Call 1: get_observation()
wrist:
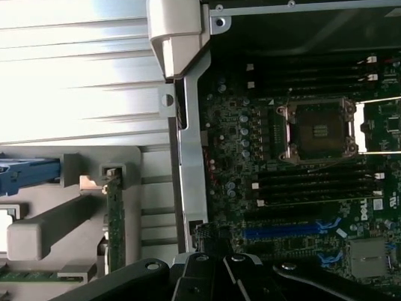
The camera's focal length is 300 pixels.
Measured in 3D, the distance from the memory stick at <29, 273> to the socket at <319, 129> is 393 mm.
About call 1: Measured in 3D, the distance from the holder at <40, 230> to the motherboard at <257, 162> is 236 mm.
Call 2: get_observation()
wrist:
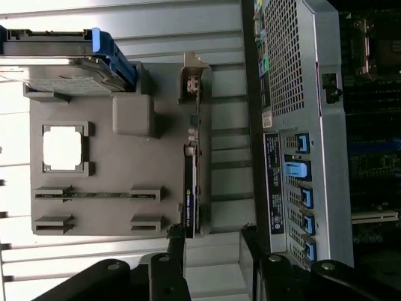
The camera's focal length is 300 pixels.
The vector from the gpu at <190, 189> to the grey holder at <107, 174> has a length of 124 mm.
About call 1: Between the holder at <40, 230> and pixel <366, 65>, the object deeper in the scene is pixel <366, 65>.
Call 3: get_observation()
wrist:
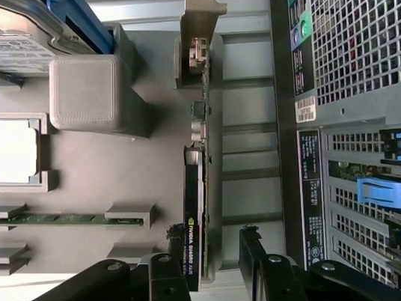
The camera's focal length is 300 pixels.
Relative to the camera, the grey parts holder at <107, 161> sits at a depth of 251 mm.
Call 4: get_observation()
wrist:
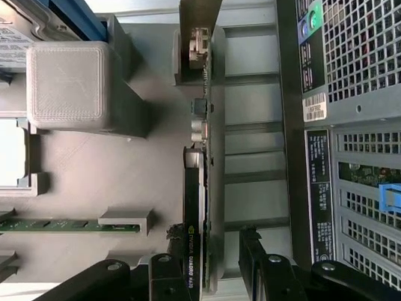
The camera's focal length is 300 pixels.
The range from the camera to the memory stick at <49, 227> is 214 mm.
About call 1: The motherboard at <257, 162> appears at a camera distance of 354 mm.
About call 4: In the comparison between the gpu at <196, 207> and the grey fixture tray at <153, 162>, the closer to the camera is the gpu.
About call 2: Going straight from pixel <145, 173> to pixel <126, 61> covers 140 mm.
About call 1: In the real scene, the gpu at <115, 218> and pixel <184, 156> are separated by 145 mm, point to point.
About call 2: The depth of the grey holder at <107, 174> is 353 mm.
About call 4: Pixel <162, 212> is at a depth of 237 mm.
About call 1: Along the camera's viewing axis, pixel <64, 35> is 362 mm out.
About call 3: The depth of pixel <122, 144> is 251 mm.
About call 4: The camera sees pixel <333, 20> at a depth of 172 mm.
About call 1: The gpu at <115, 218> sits 308 mm from the camera.
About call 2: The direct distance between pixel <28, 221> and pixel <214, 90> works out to 281 mm.
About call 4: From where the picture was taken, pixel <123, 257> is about 235 mm away.
